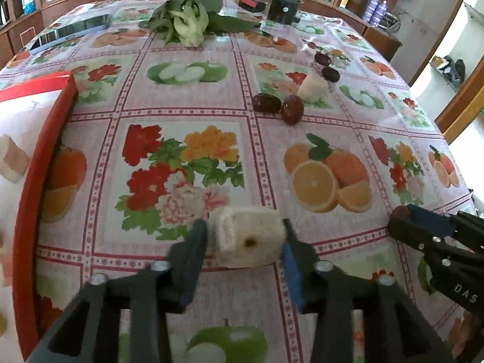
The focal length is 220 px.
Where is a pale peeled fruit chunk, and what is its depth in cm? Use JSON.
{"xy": [250, 235], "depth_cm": 10.1}
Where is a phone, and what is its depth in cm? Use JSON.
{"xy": [99, 23], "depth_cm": 25.0}
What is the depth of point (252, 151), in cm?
16.6
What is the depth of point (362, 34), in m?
1.010
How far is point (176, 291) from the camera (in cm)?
6.7
